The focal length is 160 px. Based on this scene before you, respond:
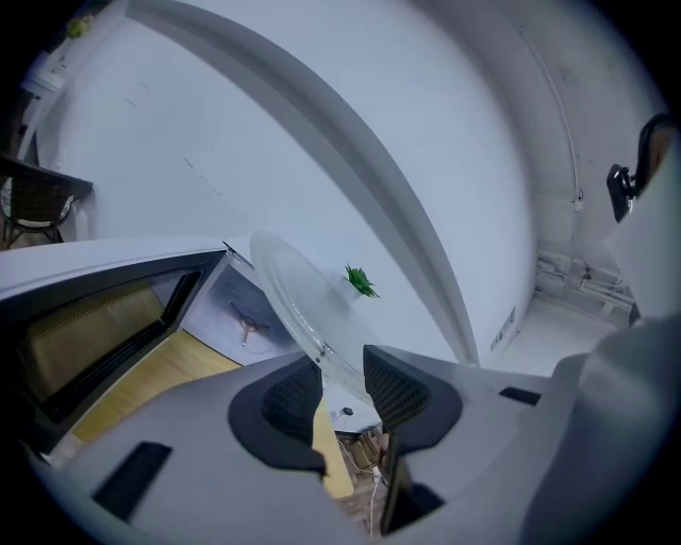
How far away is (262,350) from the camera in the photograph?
1.303ft

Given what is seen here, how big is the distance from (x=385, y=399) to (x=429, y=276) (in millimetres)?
902

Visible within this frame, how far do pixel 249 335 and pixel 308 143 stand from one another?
682mm

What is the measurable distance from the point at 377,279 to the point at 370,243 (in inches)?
6.88

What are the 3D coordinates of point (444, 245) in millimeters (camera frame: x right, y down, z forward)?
(436, -114, 607)

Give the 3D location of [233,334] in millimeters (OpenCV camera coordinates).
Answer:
(-280, 163, 359)

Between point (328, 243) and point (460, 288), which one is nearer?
point (328, 243)

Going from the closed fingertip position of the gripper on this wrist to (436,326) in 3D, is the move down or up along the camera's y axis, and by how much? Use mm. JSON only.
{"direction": "down", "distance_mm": 329}

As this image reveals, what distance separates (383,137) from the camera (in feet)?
1.371

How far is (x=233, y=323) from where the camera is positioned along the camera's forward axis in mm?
389

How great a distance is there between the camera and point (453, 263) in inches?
25.92

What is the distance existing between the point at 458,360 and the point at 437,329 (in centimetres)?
80.8

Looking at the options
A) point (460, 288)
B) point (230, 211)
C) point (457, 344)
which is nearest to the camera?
point (230, 211)

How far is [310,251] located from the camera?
612 millimetres

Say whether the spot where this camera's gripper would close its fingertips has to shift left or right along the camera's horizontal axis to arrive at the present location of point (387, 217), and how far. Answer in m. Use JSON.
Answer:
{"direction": "right", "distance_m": 0.199}

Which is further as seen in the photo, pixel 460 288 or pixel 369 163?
pixel 460 288

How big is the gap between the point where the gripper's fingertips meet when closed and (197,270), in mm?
249

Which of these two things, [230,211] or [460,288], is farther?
[460,288]

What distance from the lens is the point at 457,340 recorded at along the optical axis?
1.189 metres

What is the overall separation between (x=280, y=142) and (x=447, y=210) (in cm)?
70.0

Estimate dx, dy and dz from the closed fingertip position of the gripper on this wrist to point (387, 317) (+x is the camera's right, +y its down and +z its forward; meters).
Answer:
(0.244, 0.192, 0.718)

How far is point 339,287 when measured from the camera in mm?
523

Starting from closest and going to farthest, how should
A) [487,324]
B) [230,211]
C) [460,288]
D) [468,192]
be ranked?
[230,211]
[468,192]
[460,288]
[487,324]

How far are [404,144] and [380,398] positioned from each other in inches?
25.98

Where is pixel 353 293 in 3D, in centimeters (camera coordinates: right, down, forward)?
(4.2, 6.8, 51.8)

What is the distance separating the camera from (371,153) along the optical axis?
0.497 m

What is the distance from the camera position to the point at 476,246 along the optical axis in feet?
2.273
